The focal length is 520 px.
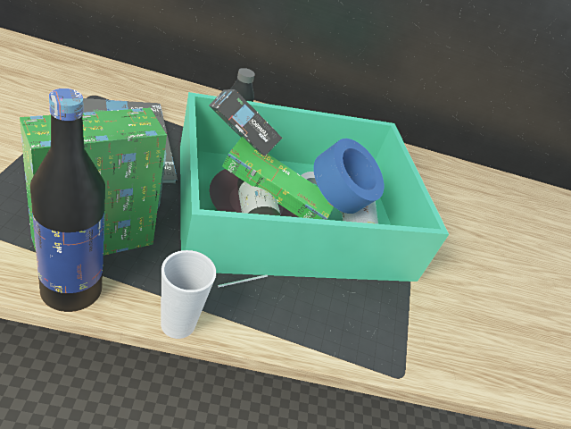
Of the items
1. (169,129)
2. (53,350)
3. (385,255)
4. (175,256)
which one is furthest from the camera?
(53,350)

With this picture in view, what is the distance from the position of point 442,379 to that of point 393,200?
347 mm

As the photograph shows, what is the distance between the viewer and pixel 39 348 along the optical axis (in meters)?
1.278

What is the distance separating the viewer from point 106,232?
2.401 ft

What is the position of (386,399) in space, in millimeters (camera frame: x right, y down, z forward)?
(278, 508, 1409)

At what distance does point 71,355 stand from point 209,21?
85.8 cm

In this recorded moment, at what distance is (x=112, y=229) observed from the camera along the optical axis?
2.405ft

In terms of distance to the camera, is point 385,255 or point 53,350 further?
point 53,350

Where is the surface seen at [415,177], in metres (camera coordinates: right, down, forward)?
(0.229, -0.065, 0.902)

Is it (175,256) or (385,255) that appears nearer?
(175,256)

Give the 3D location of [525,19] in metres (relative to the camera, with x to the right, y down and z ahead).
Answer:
(0.522, -0.423, 1.102)

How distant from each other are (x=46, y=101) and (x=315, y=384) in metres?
0.939

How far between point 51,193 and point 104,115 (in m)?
0.145

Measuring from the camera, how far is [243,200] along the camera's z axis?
83.7cm

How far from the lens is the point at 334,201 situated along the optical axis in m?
0.810

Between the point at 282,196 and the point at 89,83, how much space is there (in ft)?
1.655

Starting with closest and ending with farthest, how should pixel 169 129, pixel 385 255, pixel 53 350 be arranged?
pixel 385 255 → pixel 169 129 → pixel 53 350

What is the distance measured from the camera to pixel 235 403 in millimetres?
1297

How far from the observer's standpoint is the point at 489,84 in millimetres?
1210

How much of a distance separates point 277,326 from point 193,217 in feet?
0.653

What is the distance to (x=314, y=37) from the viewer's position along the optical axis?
3.858 ft

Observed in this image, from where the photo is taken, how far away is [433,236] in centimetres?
80.5
